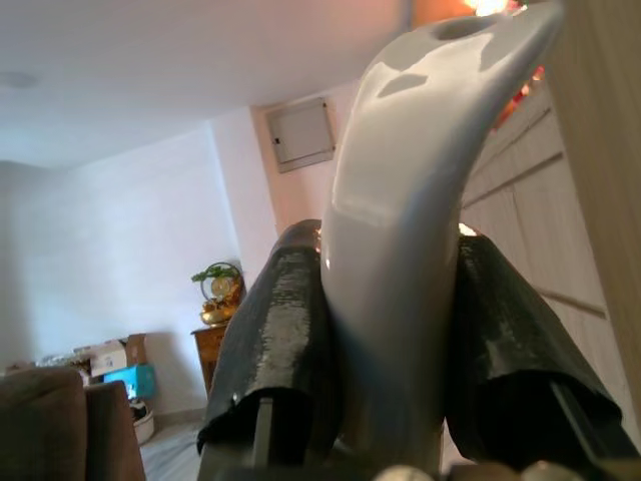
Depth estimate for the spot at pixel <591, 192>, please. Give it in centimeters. I'd estimate 81.8 cm.
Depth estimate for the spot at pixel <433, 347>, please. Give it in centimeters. I'd estimate 6.1 cm.
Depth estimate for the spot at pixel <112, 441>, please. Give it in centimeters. I'd estimate 94.4 cm.
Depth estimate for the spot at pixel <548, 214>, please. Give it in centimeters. I'd estimate 95.6 cm.
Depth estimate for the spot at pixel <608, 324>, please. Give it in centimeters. I'd estimate 79.5 cm.
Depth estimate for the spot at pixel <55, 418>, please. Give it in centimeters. I'd estimate 83.6 cm.
